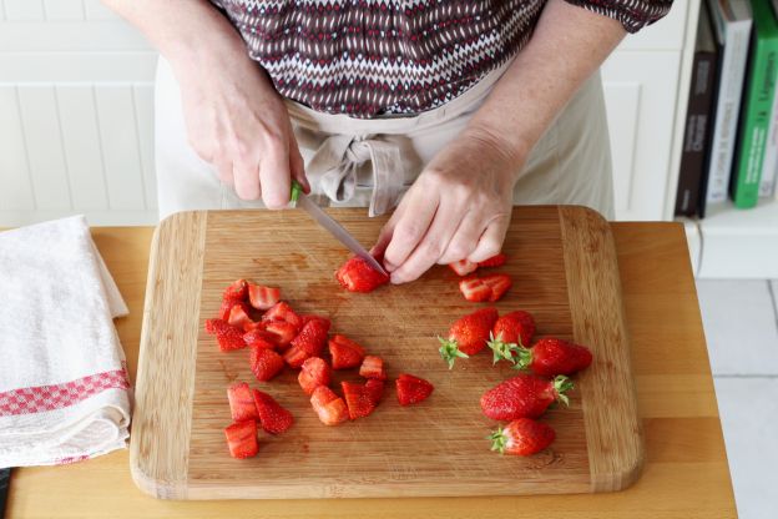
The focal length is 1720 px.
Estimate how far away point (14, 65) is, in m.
1.924
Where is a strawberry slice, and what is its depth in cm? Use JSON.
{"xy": [359, 276], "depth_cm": 131.1}
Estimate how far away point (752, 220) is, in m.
2.086
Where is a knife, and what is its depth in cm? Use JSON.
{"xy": [332, 226], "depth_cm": 133.3}
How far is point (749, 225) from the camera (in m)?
2.083
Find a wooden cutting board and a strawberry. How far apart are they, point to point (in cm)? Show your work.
Wooden cutting board: at (393, 333), depth ≈ 129.2 cm
Strawberry: at (524, 397), depth ≈ 122.9 cm
Offset across the image ≈ 10.3 cm
Depth offset = 129.2 - 122.9 = 6.3 cm
Total distance = √(offset across the image² + depth offset²) = √(10.3² + 6.3²) = 12.1 cm
